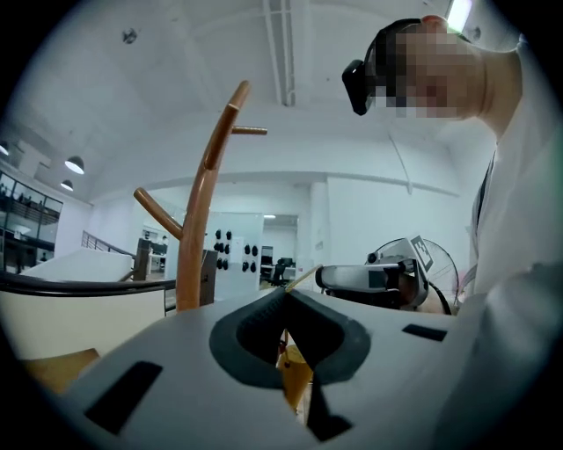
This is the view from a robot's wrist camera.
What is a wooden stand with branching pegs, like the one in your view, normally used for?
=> It is normally used for hanging things such as coats, hats or bags.
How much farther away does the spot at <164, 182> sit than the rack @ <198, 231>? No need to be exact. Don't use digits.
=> one hundred forty-four centimetres
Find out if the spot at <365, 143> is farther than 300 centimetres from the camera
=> no
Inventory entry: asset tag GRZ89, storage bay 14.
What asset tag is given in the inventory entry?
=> GRZ89
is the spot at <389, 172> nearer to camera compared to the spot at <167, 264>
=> yes
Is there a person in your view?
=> Yes, there is a person on the right side of the view.
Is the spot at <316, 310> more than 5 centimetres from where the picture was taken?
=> yes
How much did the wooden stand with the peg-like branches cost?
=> Can't tell from the photo.
